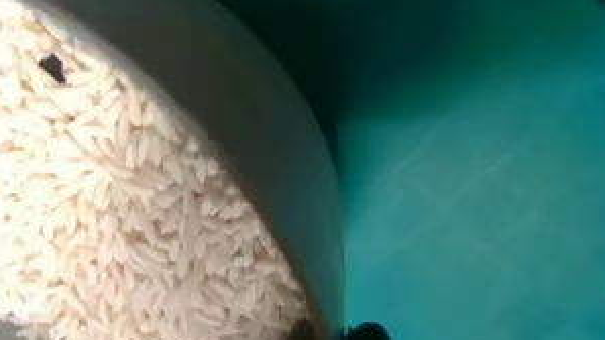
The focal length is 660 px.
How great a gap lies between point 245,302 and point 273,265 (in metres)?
0.01

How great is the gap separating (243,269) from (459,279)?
0.149 ft

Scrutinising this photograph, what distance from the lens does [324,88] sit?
124 millimetres

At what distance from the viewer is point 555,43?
109 millimetres

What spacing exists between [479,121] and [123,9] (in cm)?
6.7

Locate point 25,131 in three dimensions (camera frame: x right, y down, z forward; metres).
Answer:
(-0.053, -0.008, 0.130)

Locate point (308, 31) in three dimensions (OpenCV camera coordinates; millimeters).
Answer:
(1, -25, 119)

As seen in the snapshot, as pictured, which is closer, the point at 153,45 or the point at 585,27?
the point at 153,45

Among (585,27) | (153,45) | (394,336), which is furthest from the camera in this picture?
(394,336)

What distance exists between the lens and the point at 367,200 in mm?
135

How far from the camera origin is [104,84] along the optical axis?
0.401ft

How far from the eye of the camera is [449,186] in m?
0.13

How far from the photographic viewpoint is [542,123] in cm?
11.7

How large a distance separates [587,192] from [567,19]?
0.04 metres

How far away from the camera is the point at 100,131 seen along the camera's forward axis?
12.6 centimetres

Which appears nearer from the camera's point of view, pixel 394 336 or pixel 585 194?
pixel 585 194

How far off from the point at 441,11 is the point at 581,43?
0.02 metres

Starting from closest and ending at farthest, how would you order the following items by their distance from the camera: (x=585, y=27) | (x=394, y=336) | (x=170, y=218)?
(x=585, y=27)
(x=170, y=218)
(x=394, y=336)

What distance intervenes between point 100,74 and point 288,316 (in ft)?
0.19

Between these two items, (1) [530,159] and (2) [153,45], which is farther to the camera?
(1) [530,159]

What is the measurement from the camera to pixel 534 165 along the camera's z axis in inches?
4.82

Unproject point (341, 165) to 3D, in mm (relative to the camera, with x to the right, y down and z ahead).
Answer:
(8, -1, 132)

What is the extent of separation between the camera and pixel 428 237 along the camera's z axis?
0.14 m
